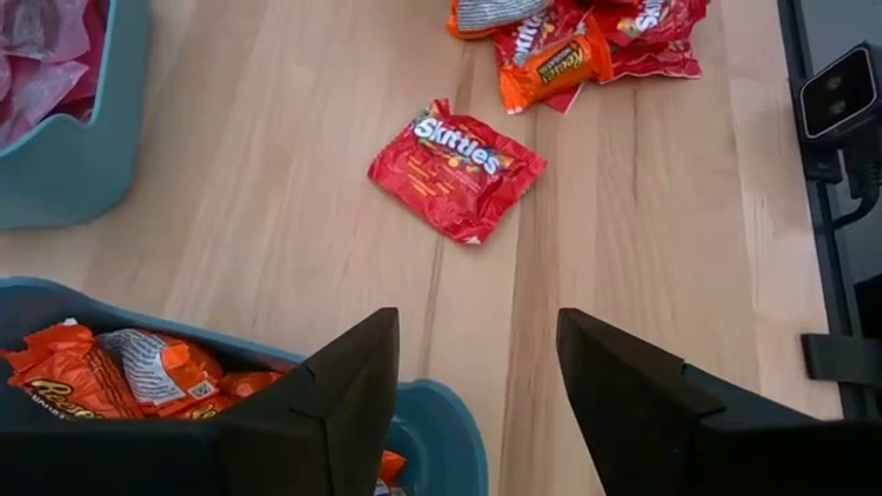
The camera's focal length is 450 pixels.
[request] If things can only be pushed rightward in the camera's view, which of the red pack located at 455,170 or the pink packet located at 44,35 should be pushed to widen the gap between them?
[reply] the red pack
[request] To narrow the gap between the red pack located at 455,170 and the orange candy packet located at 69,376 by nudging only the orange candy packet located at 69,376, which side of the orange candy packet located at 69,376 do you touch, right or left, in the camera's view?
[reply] left
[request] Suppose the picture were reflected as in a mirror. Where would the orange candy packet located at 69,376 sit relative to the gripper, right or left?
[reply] right
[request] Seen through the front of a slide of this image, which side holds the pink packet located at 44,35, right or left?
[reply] left
